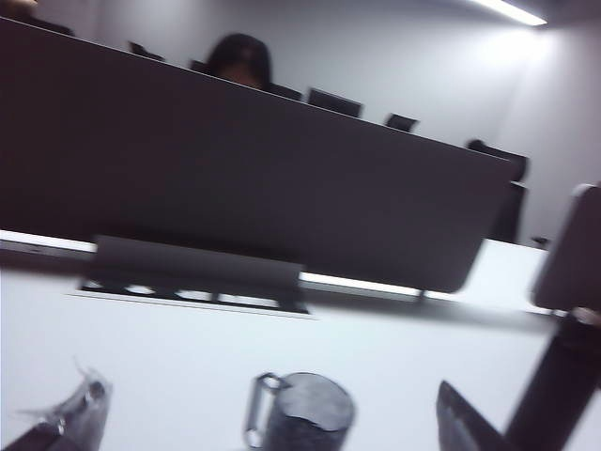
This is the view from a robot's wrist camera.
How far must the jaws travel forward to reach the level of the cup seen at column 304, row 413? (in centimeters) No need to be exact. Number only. 19
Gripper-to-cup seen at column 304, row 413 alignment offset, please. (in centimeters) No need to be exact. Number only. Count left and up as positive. (+0, -25)
